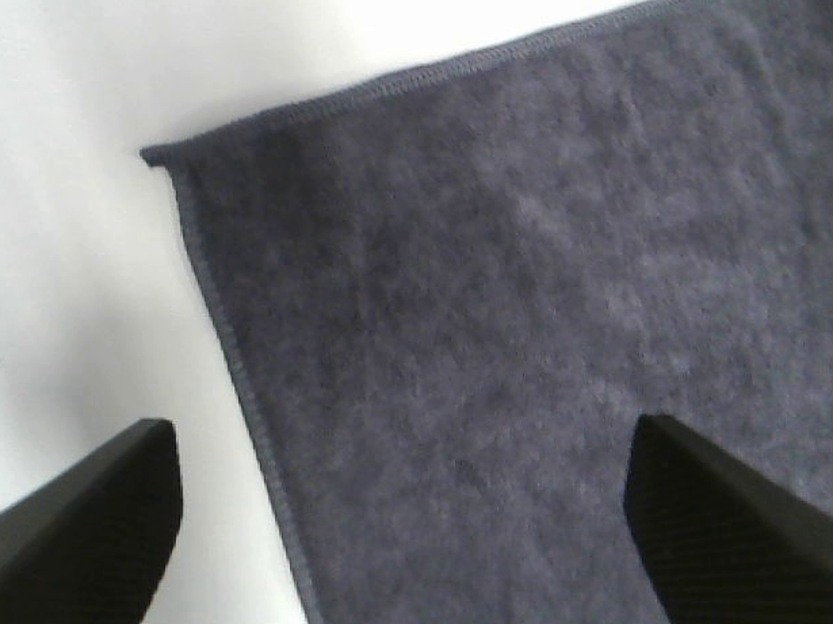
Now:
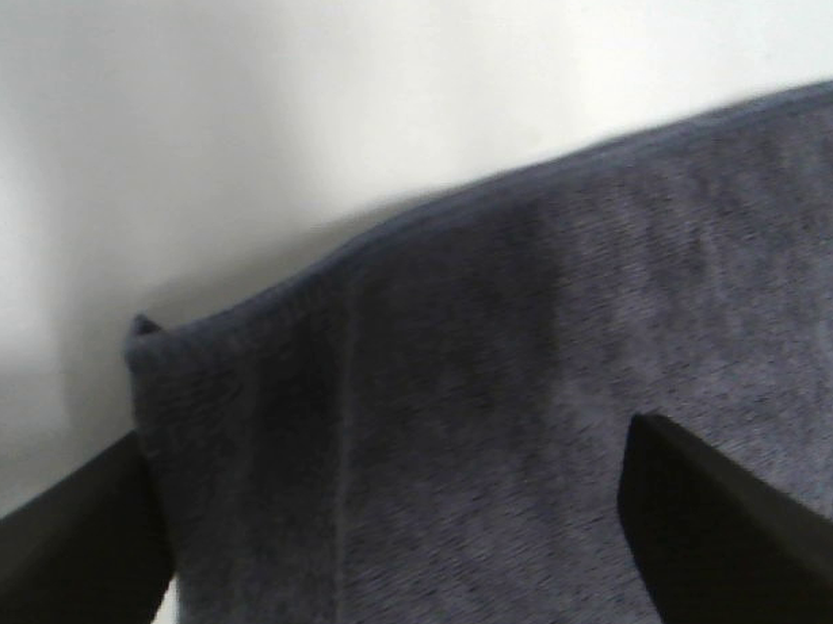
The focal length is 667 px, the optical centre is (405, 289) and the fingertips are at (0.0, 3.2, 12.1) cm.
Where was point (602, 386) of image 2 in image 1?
[558, 203]
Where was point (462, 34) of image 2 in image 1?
out of view
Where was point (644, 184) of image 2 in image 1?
[571, 59]
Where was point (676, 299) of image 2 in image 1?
[608, 143]
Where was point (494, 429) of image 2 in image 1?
[482, 227]
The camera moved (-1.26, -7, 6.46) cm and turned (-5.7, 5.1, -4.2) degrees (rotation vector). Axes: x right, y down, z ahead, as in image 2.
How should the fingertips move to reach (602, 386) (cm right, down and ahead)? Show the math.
In image 1: (558, 203)
Lens distortion: small
With the camera's turn undone = (558, 203) rotated by (5.7, -5.1, 4.2) degrees = (507, 146)
Shift in y = 146 - 386 = -240 px
Pixels from centre = 146 - 289 = -143 px
Depth = (focal length * move down - pixels from centre * move ahead) / shift = (667 * (-7) - (-143) * 6.46) / (-240) = (-4669 - (-923.78)) / (-240) = -3745.22 / (-240) = 15.6 cm
Right of the camera = (x - centre x) * depth / focal length = (602 - 405) * 15.6 / 667 = 4.6 cm
Down from the camera = (y - centre y) * depth / focal length = (386 - 289) * 15.6 / 667 = 2.3 cm
Offset = (right, down, depth) - fingertips = (4.6, 2.3, 15.6) - (0.0, 3.2, 12.1) = (4.6, -0.9, 3.5) cm
Between the fingers? no
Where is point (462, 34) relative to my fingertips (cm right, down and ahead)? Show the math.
In image 1: out of view, so can't triangulate
Depth ~ 13.2 cm
Right of the camera = (x - centre x) * depth / focal length = (462 - 405) * 13.2 / 667 = 1.1 cm
Down from the camera = (y - centre y) * depth / focal length = (34 - 289) * 13.2 / 667 = -5.0 cm
Offset = (right, down, depth) - fingertips = (1.1, -5.0, 13.2) - (0.0, 3.2, 12.1) = (1.1, -8.2, 1.1) cm
Between the fingers? no
